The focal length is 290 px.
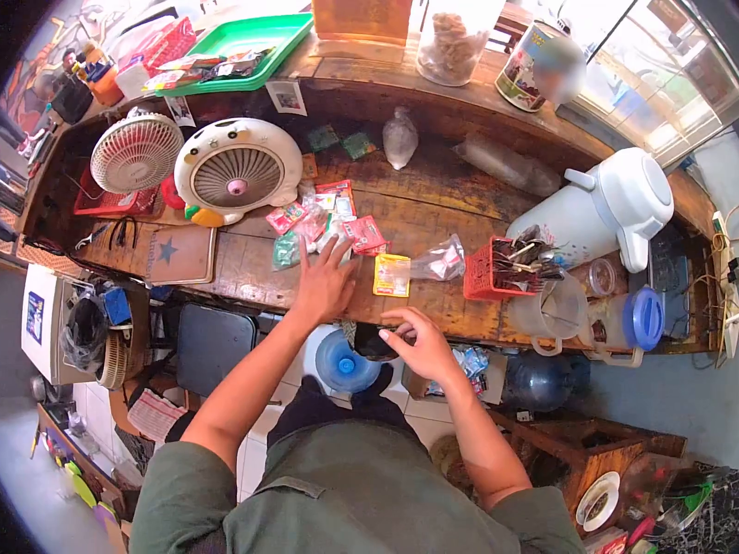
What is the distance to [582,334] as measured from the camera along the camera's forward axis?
57.3 cm

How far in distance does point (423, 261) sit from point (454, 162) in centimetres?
28.2

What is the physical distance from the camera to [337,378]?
1.162m

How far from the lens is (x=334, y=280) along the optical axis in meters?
0.481

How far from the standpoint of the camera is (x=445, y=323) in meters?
0.591

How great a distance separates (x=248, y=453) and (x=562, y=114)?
196.9 centimetres

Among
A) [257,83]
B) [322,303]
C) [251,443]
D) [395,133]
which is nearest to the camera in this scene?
[257,83]

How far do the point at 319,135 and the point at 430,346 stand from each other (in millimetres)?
579

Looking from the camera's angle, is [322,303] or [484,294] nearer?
[322,303]

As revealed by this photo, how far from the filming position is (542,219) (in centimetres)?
46.9

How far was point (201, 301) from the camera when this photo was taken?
108.1 centimetres

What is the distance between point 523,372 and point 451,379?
39.59 inches

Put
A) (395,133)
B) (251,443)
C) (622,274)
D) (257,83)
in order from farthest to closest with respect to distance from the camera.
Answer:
(251,443) → (622,274) → (395,133) → (257,83)

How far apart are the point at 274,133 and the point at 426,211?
37.4 centimetres

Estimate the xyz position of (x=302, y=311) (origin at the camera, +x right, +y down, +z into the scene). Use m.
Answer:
(-0.108, 0.055, 0.450)

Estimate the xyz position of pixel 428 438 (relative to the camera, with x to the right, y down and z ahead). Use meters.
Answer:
(0.297, 0.856, 1.306)

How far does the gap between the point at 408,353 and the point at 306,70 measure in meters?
0.469

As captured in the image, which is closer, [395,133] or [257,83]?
[257,83]

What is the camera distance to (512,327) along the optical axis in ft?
1.938

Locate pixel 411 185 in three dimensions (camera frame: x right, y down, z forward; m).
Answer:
(0.096, -0.218, 0.645)

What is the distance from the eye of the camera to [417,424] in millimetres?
1336

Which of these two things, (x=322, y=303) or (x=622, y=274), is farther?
(x=622, y=274)

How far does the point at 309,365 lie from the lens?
1454 millimetres
